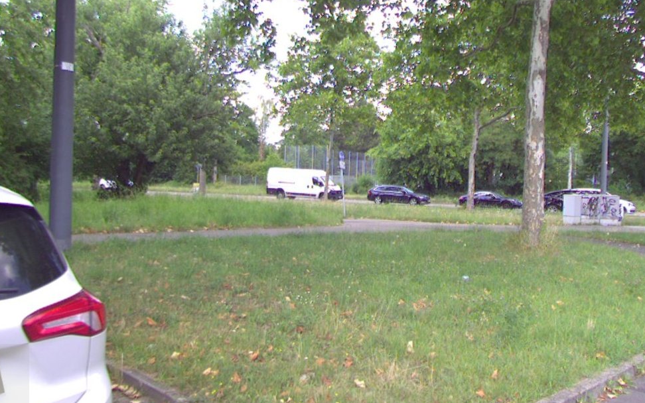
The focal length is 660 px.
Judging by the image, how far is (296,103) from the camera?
132 feet

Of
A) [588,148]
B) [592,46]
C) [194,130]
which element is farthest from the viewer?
[588,148]

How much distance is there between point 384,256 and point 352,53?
1262 inches

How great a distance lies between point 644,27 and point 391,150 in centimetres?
4561

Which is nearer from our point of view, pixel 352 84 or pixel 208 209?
pixel 208 209

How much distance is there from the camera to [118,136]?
26.6 metres

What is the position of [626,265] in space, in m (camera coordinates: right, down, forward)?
(4.92, 0.99, 10.65)

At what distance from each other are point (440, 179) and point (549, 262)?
56.3m

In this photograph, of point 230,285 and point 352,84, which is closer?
point 230,285

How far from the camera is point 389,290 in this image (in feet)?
25.4

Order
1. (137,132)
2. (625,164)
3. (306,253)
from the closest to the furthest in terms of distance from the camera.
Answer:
(306,253) < (137,132) < (625,164)

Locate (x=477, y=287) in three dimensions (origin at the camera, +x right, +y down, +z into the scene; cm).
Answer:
(164, 87, 696)

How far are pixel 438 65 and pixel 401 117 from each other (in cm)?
1913

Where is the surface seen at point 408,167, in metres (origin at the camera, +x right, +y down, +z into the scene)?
(8.33, -3.23, 64.08)

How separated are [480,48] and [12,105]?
13.8 m

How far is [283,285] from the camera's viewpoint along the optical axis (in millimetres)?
7895

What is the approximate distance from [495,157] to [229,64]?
40.3 m

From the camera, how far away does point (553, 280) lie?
28.3 feet

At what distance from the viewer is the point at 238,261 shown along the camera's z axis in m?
9.77

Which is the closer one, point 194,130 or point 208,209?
point 208,209

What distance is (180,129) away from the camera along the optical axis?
25.3 m

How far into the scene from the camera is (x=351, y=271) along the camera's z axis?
8.69 metres

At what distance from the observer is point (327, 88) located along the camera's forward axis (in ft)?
144
